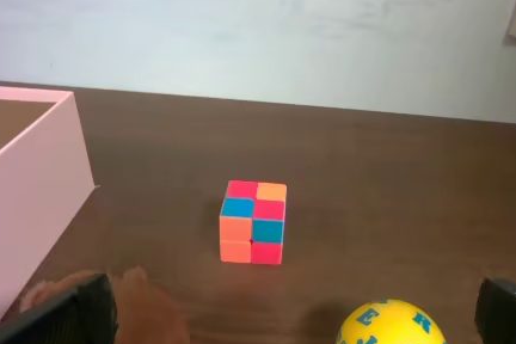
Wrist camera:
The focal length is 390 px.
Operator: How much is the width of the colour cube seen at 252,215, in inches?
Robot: 2.0
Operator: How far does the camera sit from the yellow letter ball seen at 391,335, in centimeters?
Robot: 20.7
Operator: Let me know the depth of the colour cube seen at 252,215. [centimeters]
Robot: 30.5
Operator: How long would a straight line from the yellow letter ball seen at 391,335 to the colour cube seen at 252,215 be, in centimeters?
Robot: 13.9
